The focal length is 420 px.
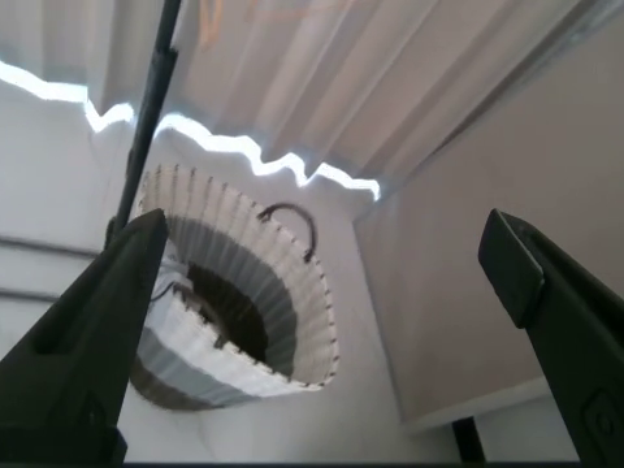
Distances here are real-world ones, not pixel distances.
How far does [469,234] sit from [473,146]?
300 mm

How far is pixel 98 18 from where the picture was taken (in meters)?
1.190

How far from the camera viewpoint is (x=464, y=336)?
122.7 cm

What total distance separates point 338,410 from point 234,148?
101.0 centimetres

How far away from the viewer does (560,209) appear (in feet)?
3.584

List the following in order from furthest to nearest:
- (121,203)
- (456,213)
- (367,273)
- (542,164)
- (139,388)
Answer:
(367,273), (456,213), (542,164), (139,388), (121,203)

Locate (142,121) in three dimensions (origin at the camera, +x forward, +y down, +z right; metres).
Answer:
(0.680, -0.186, -0.281)

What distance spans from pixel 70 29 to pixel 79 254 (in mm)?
689

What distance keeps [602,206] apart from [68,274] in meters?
1.351

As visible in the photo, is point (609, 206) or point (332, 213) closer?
point (609, 206)

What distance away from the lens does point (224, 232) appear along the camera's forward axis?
39.64 inches

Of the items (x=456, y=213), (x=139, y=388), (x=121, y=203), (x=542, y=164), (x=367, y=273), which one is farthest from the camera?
(x=367, y=273)

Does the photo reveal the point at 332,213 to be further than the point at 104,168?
Yes

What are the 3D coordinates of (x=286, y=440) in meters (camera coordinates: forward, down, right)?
(1.136, 0.562, -0.070)

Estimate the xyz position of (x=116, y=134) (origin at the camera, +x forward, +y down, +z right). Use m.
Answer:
(1.396, -0.340, -0.668)

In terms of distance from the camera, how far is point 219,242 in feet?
3.402

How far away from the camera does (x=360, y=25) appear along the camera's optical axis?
1.261 metres

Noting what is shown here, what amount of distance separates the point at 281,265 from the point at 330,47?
742 mm

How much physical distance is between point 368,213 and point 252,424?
0.923m

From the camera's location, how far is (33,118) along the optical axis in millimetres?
1268

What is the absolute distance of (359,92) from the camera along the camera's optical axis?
1.455m

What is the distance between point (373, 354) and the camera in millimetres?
1426

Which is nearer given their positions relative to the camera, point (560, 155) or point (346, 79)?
point (560, 155)
